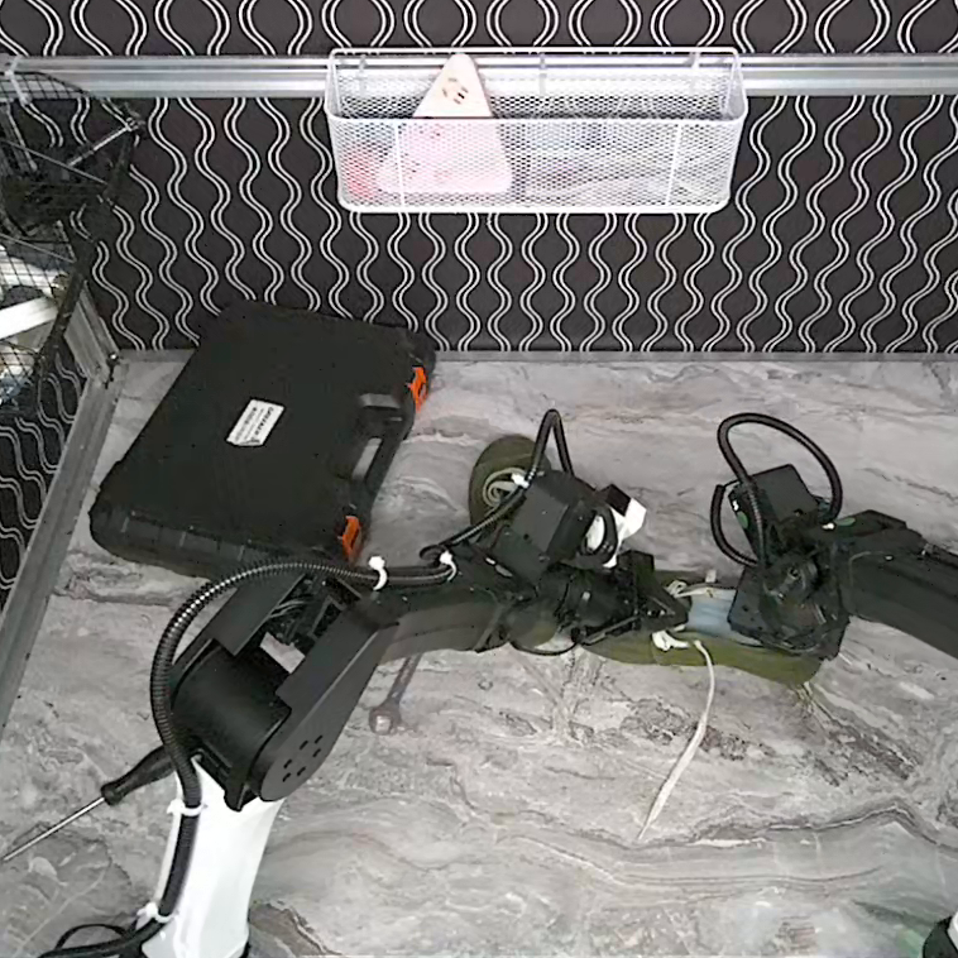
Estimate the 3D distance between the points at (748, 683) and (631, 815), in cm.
18.6
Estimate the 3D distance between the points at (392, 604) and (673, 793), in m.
0.43
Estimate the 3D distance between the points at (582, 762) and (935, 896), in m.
0.33
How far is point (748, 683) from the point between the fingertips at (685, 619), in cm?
10.6
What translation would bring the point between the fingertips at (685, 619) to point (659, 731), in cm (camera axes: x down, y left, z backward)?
10.9, 2.5, -0.4
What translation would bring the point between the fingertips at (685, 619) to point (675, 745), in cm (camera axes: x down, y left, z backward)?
11.9, 1.1, 0.9
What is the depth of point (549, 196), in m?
0.93
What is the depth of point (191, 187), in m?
1.08
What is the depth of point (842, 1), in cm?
92.3
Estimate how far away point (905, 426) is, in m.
1.17
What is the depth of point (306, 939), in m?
0.81
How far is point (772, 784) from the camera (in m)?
0.89
